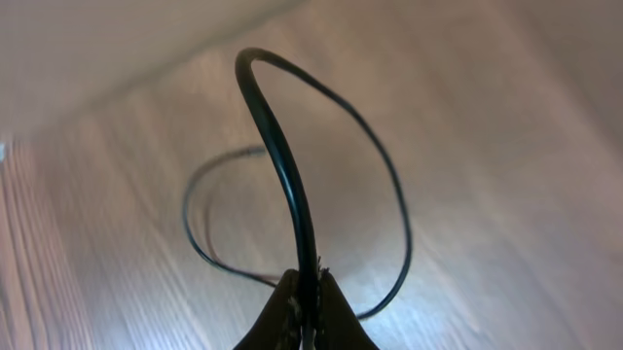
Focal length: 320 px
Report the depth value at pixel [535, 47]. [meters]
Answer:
0.408 meters
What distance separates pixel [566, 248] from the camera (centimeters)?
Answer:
36.2 centimeters
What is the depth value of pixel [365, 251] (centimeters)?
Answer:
37.2 centimeters
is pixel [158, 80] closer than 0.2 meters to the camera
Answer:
no
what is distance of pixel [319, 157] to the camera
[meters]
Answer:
0.395 meters
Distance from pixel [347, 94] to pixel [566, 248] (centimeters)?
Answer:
31.6 centimeters
